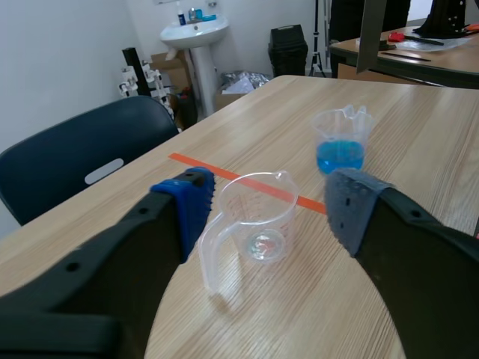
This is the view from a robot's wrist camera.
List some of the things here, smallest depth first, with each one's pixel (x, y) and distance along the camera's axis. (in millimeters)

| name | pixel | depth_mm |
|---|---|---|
| clear plastic measuring cup | [342, 135] | 437 |
| dark blue chair | [39, 173] | 633 |
| clear plastic bag | [448, 44] | 981 |
| white robotic device | [129, 85] | 1865 |
| white pedestal sink | [197, 37] | 2257 |
| black trash bin | [288, 49] | 2391 |
| cardboard box | [222, 101] | 2464 |
| cardboard box | [177, 70] | 2533 |
| black tripod | [316, 60] | 2625 |

